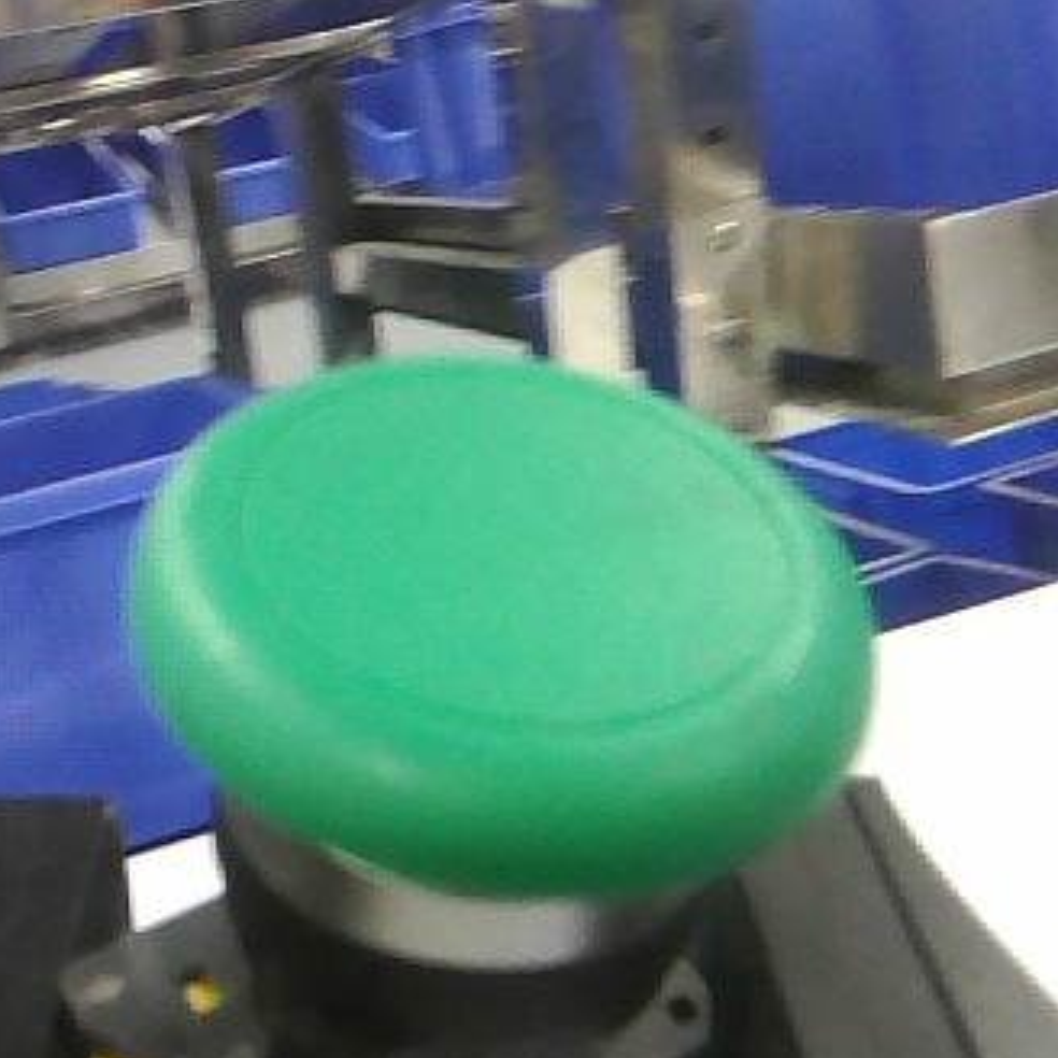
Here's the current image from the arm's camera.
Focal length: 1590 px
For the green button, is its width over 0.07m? no
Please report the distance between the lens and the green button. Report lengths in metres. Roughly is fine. Roughly 0.07m.
